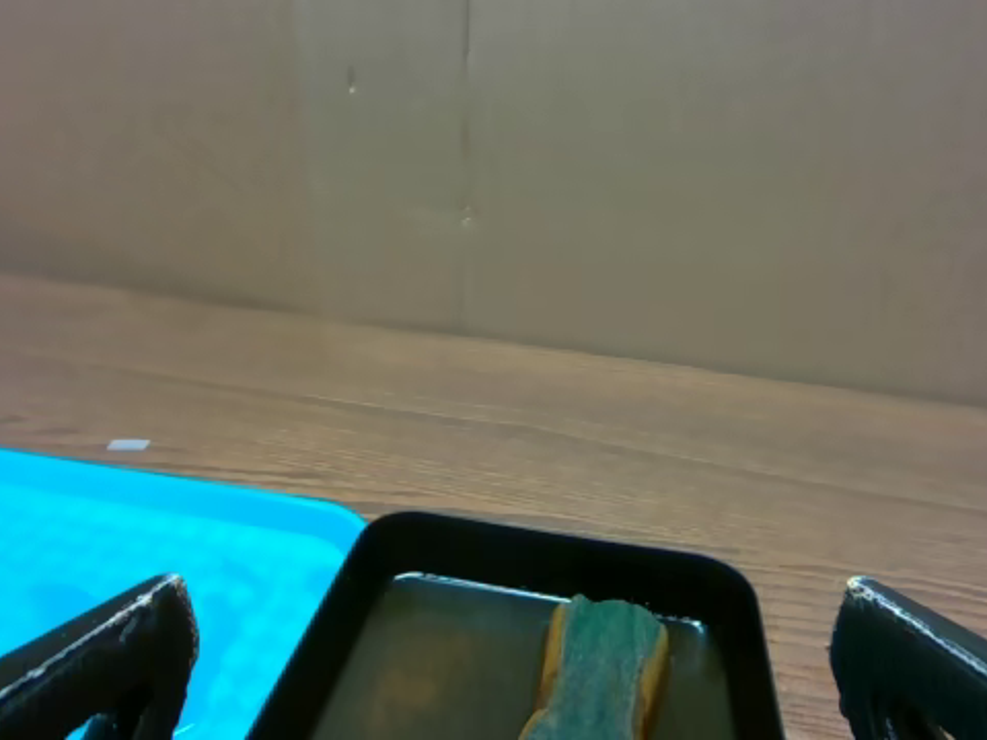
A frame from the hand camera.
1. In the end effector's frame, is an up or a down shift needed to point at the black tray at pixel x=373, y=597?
down
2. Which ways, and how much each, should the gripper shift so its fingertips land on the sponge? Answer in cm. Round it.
4 right, 15 down and 13 forward
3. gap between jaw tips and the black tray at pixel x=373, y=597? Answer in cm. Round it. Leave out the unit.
26
